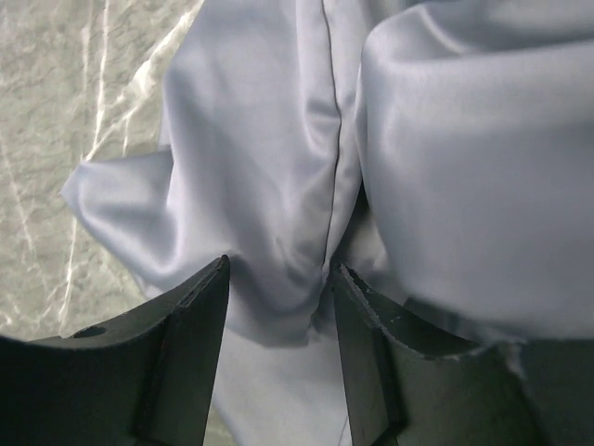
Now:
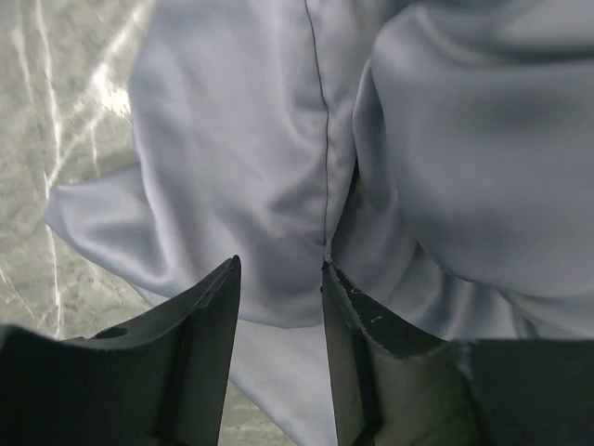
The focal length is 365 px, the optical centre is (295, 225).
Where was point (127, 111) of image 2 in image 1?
[159, 107]
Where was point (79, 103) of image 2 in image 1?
[121, 95]
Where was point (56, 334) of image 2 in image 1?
[60, 311]
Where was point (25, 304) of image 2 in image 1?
[42, 275]
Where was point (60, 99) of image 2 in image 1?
[107, 90]
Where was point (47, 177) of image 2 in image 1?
[83, 158]
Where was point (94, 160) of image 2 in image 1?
[123, 147]
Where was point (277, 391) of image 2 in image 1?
[253, 421]
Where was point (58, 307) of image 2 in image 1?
[67, 283]
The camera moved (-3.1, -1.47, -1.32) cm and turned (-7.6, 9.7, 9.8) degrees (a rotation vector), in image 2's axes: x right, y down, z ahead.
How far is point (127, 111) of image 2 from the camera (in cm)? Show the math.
Same point in image 1: (159, 107)
Lens distortion: small
With the camera's turn undone = (159, 107) rotated by (7.6, -9.7, -9.8) degrees = (47, 72)
Disparity in x = 47 - 127 = -80 px
Pixels from centre = 47 - 295 = -248 px
Depth = (focal length × move right - pixels from centre × move ahead) / disparity = (365 × (-3.1) - (-248) × (-1.32)) / (-80) = (-1131.5 - 327.36) / (-80) = -1458.86 / (-80) = 18.2 cm
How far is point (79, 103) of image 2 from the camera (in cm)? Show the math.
Same point in image 1: (121, 95)
Lens distortion: small
With the camera's turn undone = (121, 95) rotated by (7.6, -9.7, -9.8) degrees = (-4, 63)
Disparity in x = -4 - 79 = -83 px
Pixels from centre = -4 - 295 = -299 px
Depth = (focal length × move right - pixels from centre × move ahead) / disparity = (365 × (-3.1) - (-299) × (-1.32)) / (-83) = (-1131.5 - 394.68) / (-83) = -1526.18 / (-83) = 18.4 cm
